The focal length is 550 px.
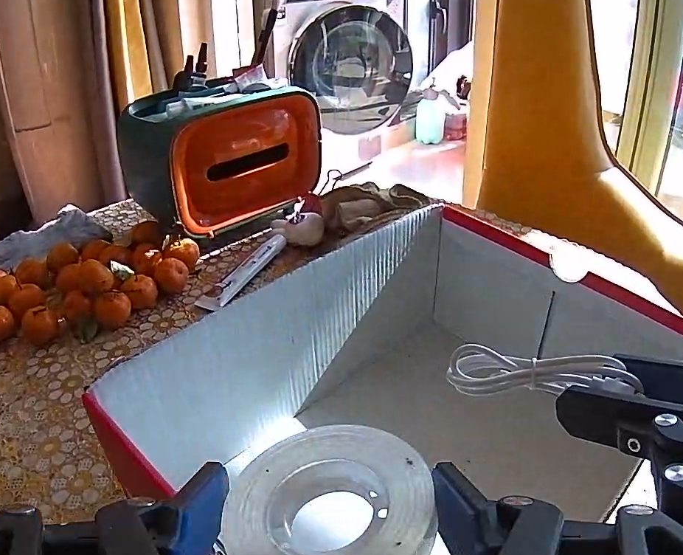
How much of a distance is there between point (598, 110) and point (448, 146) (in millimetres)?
1891

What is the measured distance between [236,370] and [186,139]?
0.28 meters

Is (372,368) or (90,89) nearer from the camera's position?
(372,368)

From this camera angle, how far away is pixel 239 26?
150.7 centimetres

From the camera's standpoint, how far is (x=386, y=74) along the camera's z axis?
2018 millimetres

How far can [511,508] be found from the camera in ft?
0.31

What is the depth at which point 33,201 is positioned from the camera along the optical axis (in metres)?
1.55

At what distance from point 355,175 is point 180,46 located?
0.92 m

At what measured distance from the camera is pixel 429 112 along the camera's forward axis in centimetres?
247.8

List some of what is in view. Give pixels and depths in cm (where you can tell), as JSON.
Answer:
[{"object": "tape roll", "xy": [330, 519]}, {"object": "open box", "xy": [489, 301], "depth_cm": 39.9}]

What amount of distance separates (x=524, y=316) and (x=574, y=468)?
0.369 ft

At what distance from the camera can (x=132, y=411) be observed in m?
0.26

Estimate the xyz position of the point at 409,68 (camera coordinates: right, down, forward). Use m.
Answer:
(0.268, -0.828, 2.060)

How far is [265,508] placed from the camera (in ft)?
0.45

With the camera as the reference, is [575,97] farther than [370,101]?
No

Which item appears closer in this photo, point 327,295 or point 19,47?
point 327,295

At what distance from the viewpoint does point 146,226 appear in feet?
1.81

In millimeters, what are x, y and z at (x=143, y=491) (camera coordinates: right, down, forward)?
(-88, 93, 221)
